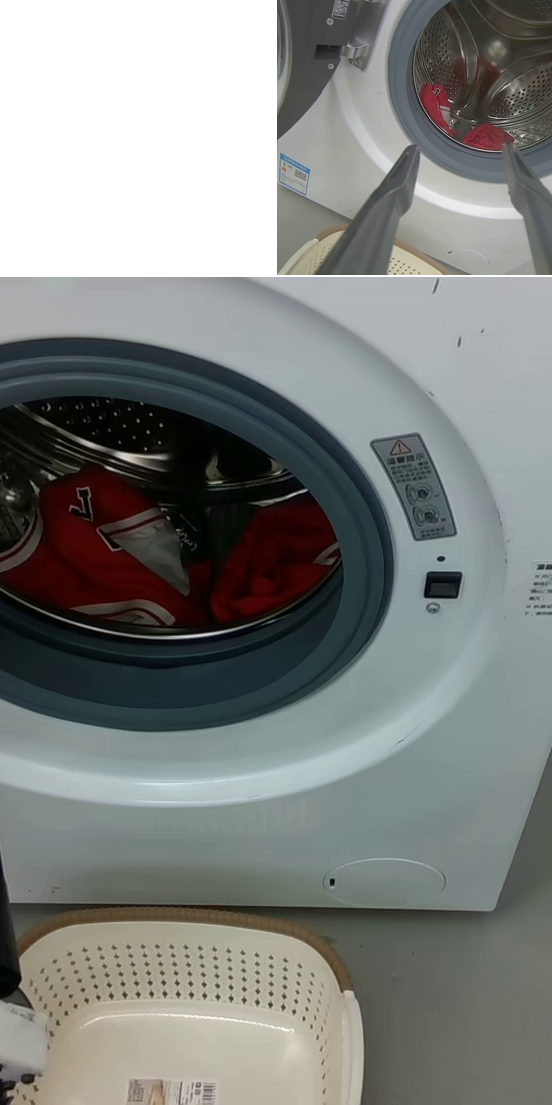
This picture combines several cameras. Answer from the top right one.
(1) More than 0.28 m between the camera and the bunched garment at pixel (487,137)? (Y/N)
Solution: Y
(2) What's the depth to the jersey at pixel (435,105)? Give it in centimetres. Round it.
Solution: 57 cm
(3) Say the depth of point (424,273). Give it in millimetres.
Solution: 440 mm
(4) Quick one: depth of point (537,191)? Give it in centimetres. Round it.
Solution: 7 cm
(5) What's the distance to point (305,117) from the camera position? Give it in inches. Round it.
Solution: 16 in
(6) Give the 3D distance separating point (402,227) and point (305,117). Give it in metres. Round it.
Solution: 0.31 m
